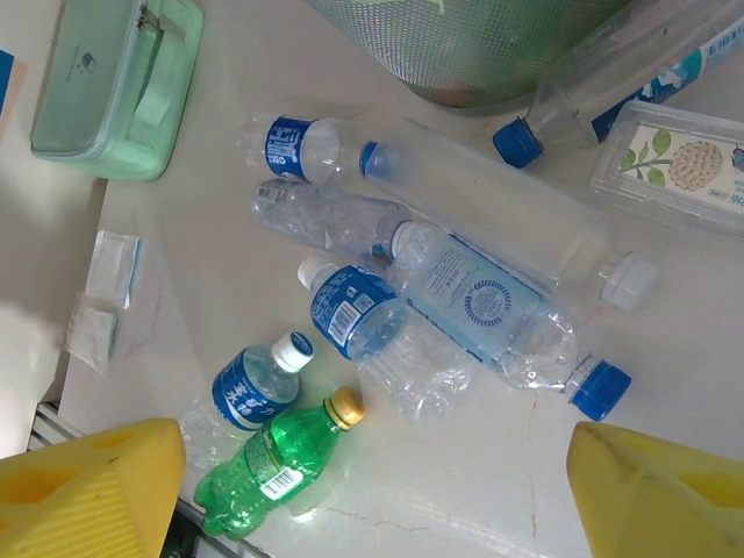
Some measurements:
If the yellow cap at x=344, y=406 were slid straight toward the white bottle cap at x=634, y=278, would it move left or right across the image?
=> right
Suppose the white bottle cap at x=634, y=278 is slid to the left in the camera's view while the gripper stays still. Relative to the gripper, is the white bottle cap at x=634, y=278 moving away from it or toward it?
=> toward it
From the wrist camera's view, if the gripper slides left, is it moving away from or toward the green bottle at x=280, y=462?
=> toward
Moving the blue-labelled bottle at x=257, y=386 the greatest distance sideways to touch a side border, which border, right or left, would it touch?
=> right
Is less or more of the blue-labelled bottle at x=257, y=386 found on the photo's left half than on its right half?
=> more
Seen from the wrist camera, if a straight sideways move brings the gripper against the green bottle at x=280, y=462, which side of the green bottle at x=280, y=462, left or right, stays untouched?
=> left
